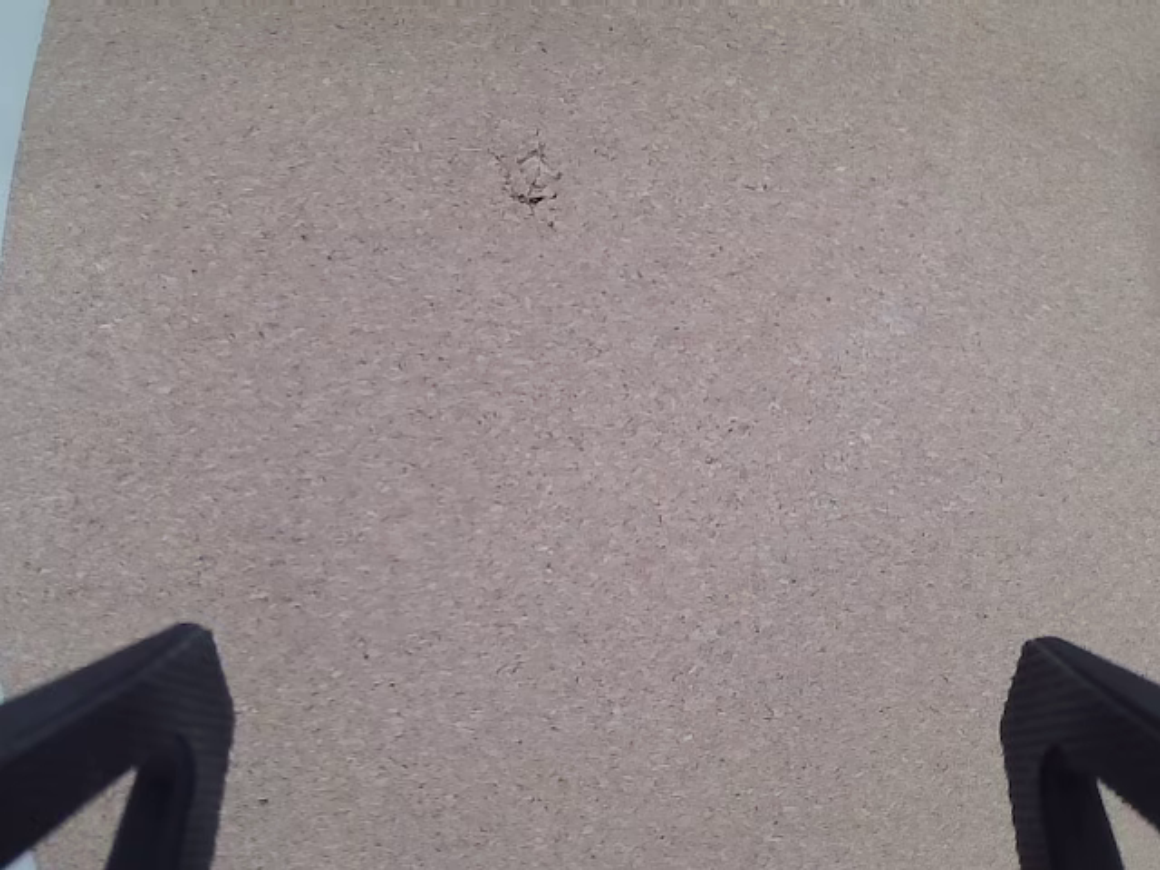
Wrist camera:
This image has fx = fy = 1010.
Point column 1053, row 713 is 12.7 cm above the table.
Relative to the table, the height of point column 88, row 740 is 12.2 cm.
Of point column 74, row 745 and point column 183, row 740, point column 74, row 745 is higher.
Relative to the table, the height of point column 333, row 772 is 0.0 cm.
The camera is 20.0 cm above the table.
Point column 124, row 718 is 11.6 cm above the table.
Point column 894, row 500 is 0.0 cm above the table.
